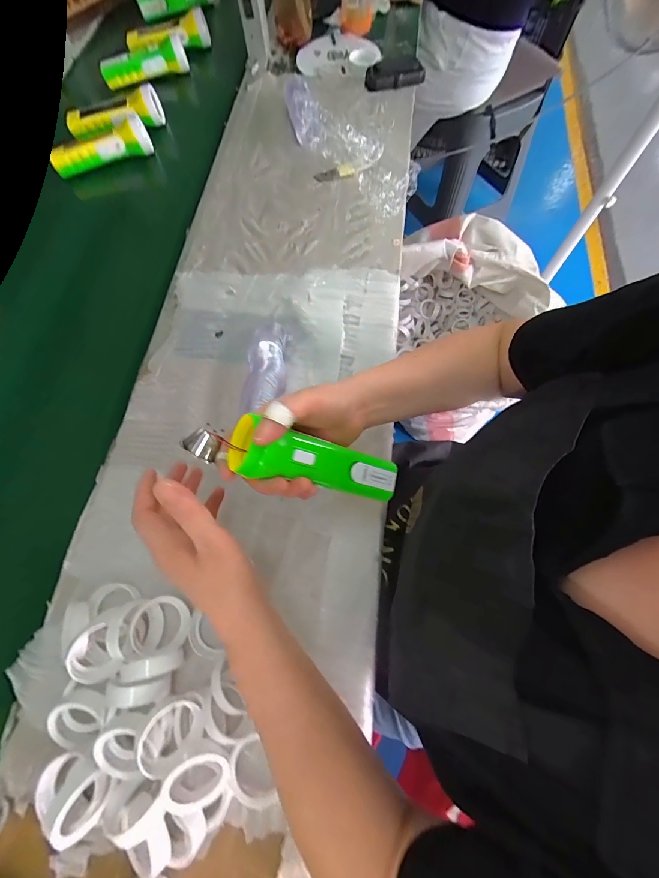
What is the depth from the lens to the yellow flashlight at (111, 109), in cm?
53.5
